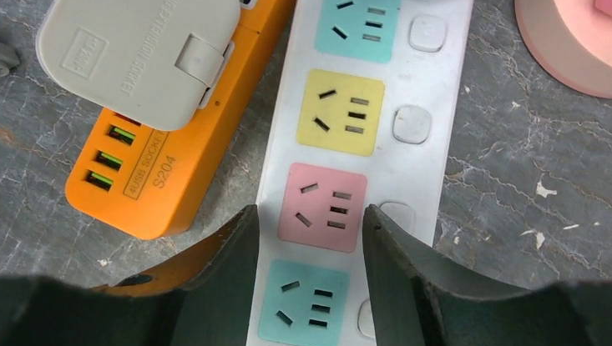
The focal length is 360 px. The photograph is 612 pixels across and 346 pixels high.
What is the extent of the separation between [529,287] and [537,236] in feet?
0.09

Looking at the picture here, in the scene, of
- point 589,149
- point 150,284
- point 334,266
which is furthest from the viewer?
point 589,149

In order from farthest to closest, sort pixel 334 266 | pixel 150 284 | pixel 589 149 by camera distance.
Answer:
pixel 589 149
pixel 334 266
pixel 150 284

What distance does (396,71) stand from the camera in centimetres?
15.6

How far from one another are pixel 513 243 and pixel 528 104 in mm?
73

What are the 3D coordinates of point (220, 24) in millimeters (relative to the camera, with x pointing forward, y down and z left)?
(142, -58, 33)

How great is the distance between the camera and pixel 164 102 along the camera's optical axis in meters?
0.14

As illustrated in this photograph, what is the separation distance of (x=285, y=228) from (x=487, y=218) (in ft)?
0.34

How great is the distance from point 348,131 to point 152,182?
0.285ft

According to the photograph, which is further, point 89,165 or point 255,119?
point 255,119

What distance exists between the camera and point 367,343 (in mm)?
149

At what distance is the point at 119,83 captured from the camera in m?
0.13

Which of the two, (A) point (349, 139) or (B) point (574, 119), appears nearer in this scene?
(A) point (349, 139)

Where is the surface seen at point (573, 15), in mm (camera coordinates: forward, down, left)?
(156, -70, -119)

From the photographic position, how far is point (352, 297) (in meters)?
0.15

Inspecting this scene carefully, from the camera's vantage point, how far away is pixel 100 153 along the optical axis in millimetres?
159

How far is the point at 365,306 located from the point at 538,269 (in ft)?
0.32

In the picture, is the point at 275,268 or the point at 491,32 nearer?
the point at 275,268

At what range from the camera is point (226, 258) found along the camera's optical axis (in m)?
0.09

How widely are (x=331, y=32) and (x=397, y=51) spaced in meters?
0.03

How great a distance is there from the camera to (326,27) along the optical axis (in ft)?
0.52

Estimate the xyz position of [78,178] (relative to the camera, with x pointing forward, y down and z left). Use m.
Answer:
(0.156, 0.003, 0.097)

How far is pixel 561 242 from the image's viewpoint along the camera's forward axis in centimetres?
17.9
